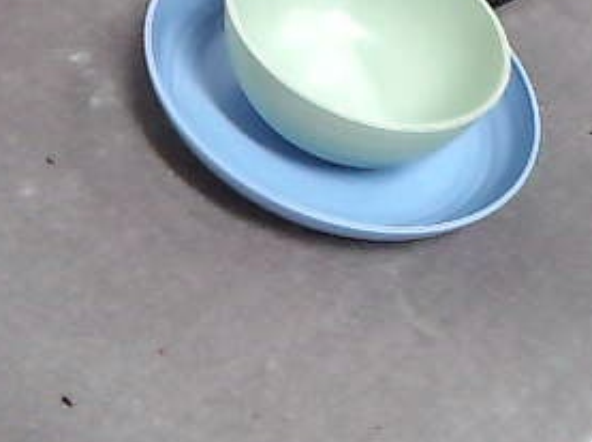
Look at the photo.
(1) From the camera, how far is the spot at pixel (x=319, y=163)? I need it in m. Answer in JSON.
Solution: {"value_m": 0.468}
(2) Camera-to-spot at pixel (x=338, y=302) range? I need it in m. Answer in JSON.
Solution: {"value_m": 0.427}
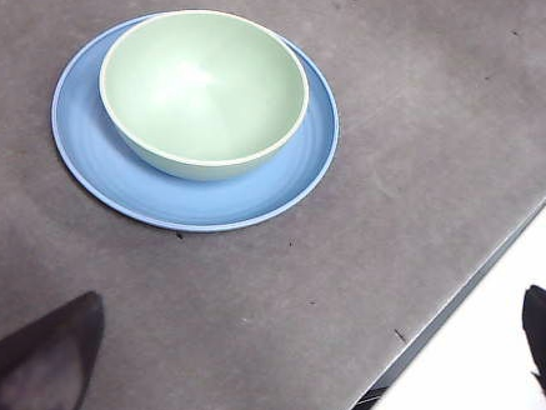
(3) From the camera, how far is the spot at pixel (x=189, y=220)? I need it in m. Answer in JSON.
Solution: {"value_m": 0.383}
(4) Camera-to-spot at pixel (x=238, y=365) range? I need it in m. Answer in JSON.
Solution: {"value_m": 0.348}
